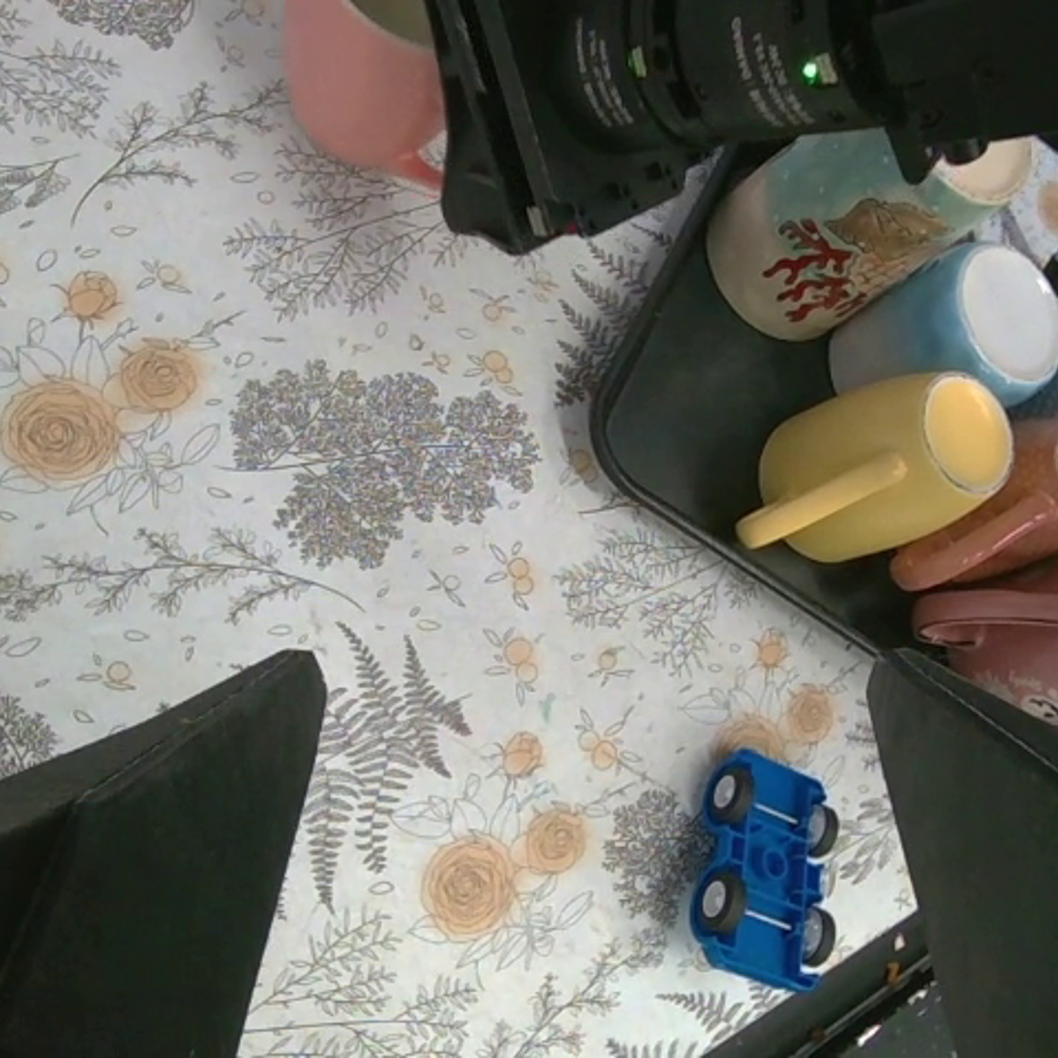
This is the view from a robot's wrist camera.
Operator: How long do you think the yellow mug at pixel (887,461) is? A rough figure will do.
Robot: 117 mm
Operator: I want to know how far the yellow mug at pixel (887,461) is from the camera. A rough figure will do.
Robot: 408 mm
Operator: What's the minimum gripper opening that fits around the yellow mug at pixel (887,461)? A rough figure will do.
Robot: 74 mm
Operator: Say the depth of the blue mug at pixel (970,320). A rough figure will do.
Robot: 447 mm
